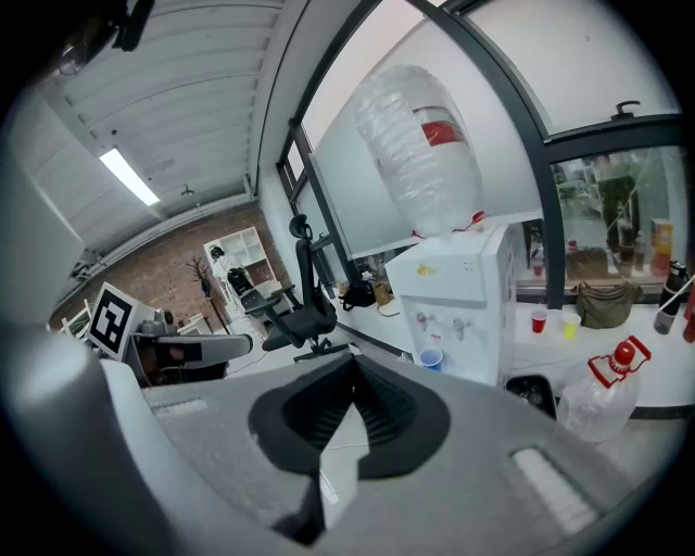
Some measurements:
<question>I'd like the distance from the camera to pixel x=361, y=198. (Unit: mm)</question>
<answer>1345</answer>
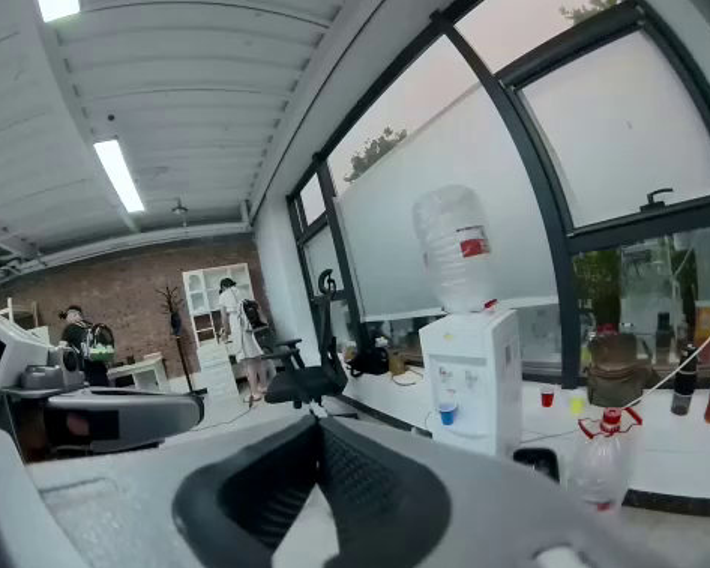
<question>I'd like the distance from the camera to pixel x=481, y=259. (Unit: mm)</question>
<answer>789</answer>
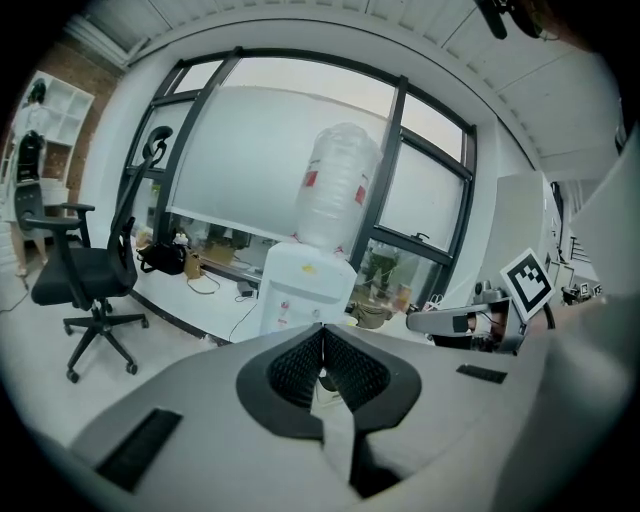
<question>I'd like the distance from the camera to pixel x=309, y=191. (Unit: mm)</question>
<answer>493</answer>
